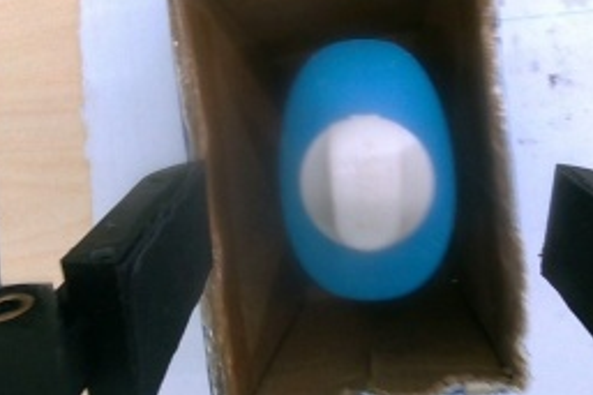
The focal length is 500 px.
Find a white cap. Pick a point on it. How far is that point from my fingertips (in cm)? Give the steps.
Where the fingertips would meet: at (370, 193), depth ≈ 11.4 cm
White cap: at (365, 169), depth ≈ 11.5 cm
Ahead = object depth − fingertip depth = 11.5 − 11.4 = 0.1 cm
Right of the fingertips ≈ -0.1 cm
Down from the fingertips ≈ -0.5 cm
Distance = √(ahead² + right² + down²) = √(0.1² + (-0.1)² + (-0.5)²) = 0.5 cm
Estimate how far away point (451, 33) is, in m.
0.197
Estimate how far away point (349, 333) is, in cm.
21.4
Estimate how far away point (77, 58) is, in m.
0.355
